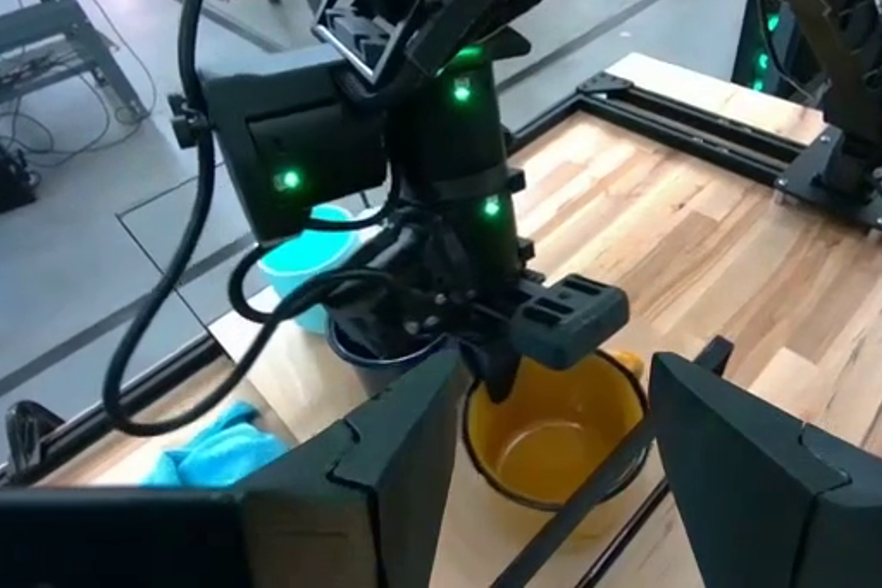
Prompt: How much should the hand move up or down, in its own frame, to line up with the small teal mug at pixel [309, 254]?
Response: In the gripper's own frame, the vertical correction needed to align with the small teal mug at pixel [309, 254] is 9.4 cm down.

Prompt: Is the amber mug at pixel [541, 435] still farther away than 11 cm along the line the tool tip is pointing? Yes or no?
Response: Yes.

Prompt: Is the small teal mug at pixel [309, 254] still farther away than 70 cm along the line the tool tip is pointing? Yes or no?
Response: No.

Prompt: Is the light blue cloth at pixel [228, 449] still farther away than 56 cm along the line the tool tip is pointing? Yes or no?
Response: No.

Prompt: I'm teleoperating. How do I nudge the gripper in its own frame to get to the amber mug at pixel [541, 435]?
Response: The fingertips will meet the amber mug at pixel [541, 435] after a gripper-frame move of 1.0 cm right, 19.6 cm down and 25.9 cm forward.

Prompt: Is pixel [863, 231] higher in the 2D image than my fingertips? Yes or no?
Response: Yes.

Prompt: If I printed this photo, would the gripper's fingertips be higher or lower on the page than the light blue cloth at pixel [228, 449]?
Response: In the photo, the gripper's fingertips appear higher than the light blue cloth at pixel [228, 449].

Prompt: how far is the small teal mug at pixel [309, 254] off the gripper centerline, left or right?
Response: The left-right offset of the small teal mug at pixel [309, 254] with respect to the end effector is 19.8 cm left.

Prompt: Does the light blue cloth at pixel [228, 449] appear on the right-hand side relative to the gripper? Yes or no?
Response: No.

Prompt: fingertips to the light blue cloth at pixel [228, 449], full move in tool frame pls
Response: Using the gripper's own axes, the move from the fingertips to the light blue cloth at pixel [228, 449] is 23.9 cm left, 22.0 cm down and 27.2 cm forward.

